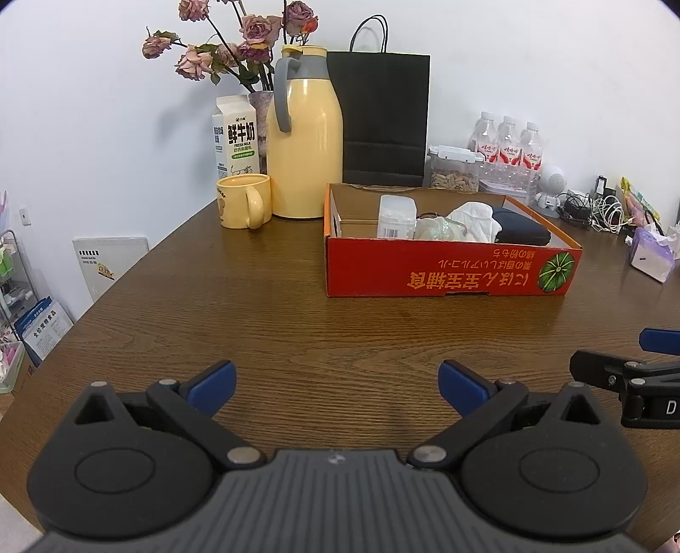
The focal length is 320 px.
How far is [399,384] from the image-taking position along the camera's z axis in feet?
0.791

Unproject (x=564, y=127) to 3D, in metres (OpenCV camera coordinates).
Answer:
(0.601, -0.418, 0.607)

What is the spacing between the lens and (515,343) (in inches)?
10.95

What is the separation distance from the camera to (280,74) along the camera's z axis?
0.394 meters

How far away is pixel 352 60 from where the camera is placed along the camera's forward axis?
53.0cm

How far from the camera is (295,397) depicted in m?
0.229

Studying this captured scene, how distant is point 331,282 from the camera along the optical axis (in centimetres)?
33.3

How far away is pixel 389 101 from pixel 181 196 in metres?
0.623

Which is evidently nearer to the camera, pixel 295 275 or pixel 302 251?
pixel 295 275

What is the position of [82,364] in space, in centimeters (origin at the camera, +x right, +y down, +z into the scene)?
(-25.7, 8.0, 23.4)

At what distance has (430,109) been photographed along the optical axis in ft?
2.133

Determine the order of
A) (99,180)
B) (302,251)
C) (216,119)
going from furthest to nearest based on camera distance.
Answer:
(99,180), (216,119), (302,251)

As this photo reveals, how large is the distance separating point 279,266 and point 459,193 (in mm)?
325

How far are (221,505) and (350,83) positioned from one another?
682 mm

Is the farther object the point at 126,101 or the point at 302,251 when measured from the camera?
the point at 126,101

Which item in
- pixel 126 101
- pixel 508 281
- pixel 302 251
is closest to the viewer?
pixel 508 281

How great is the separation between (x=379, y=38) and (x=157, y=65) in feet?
1.973

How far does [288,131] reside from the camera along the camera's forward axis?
0.464 metres

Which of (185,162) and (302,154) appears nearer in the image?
(302,154)

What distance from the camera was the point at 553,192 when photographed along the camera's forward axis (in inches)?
25.63

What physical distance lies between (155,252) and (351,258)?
1.094ft

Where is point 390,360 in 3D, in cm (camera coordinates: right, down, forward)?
(4.5, 6.5, 26.5)

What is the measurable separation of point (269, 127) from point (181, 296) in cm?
32.7
